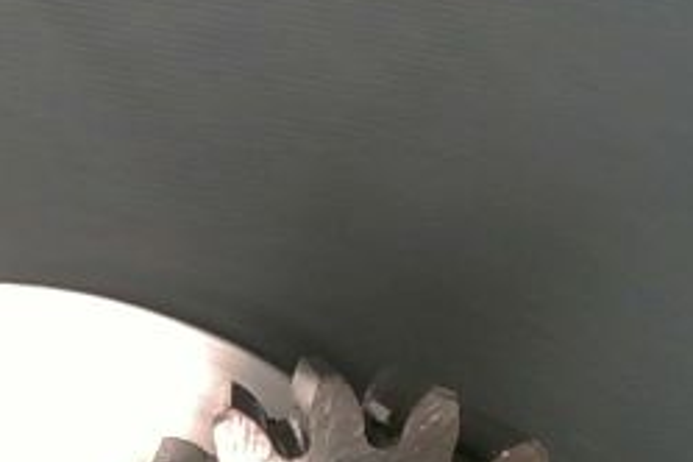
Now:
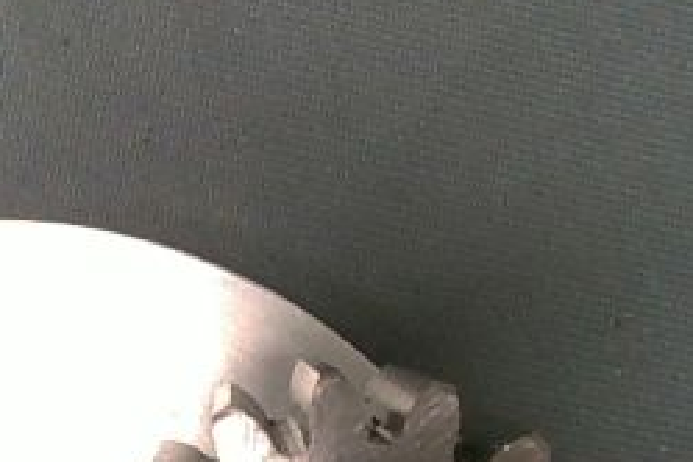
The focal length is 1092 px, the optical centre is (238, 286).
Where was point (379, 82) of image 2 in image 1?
[294, 123]
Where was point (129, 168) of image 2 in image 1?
[63, 224]
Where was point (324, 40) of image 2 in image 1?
[238, 88]
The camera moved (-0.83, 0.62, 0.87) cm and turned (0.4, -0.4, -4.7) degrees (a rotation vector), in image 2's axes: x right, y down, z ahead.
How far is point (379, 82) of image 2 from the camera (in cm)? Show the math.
Match in image 1: (294, 123)
Lens distortion: small
With the camera's turn undone = (294, 123) rotated by (-0.4, 0.4, 4.7) degrees = (314, 136)
Disparity in x = 314 − 379 = -65 px
Pixels from centre = 314 − 238 = 76 px
Depth = (focal length × move right − pixels from centre × move ahead) ÷ disparity = (1092 × (-0.83) − 76 × 0.87) ÷ (-65) = (-906.36 − 66.12) ÷ (-65) = -972.48 ÷ (-65) = 15.0 cm
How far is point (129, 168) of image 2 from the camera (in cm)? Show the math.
Match in image 1: (63, 224)
Lens distortion: small
With the camera's turn undone = (63, 224) rotated by (-0.4, 0.4, 4.7) degrees = (76, 218)
Disparity in x = 76 − 129 = -53 px
Pixels from centre = 76 − 238 = -162 px
Depth = (focal length × move right − pixels from centre × move ahead) ÷ disparity = (1092 × (-0.83) − (-162) × 0.87) ÷ (-53) = (-906.36 − (-140.94)) ÷ (-53) = -765.42 ÷ (-53) = 14.4 cm
